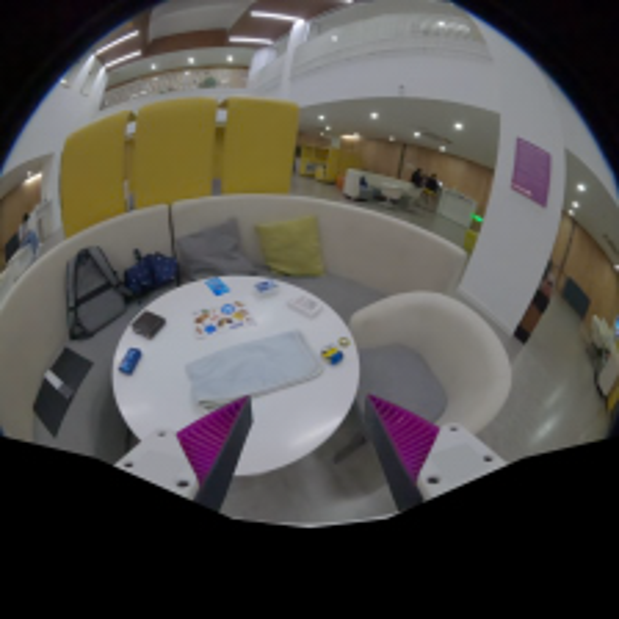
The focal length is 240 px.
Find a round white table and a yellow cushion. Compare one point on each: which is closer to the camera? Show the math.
Round white table: at (172, 410), depth ≈ 50.7 cm
Yellow cushion: at (288, 244), depth ≈ 151.1 cm
Depths: 50.7 < 151.1
Answer: round white table
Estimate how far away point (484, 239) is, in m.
2.44
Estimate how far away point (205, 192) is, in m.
1.40
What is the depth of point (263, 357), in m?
0.69
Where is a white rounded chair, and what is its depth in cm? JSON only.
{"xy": [429, 346], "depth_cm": 102.1}
